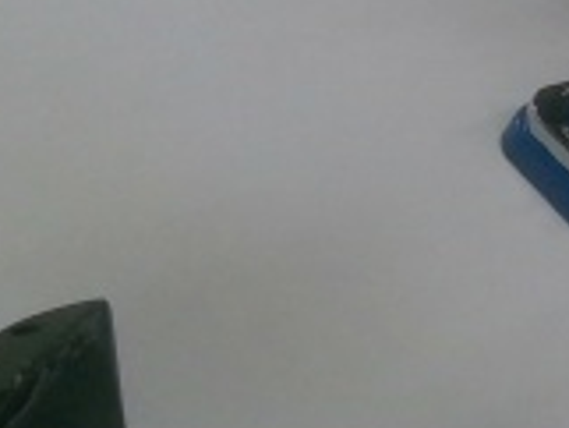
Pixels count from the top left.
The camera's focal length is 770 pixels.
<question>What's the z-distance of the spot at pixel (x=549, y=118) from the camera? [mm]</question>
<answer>223 millimetres</answer>
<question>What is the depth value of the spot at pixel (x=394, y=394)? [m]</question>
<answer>0.170 metres</answer>
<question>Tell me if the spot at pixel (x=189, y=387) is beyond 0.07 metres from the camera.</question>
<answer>yes</answer>
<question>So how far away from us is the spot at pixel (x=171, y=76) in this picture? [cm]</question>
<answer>25.6 centimetres</answer>
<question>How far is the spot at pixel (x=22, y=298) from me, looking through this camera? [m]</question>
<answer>0.186 metres</answer>
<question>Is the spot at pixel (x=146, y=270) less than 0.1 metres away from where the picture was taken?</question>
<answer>no</answer>
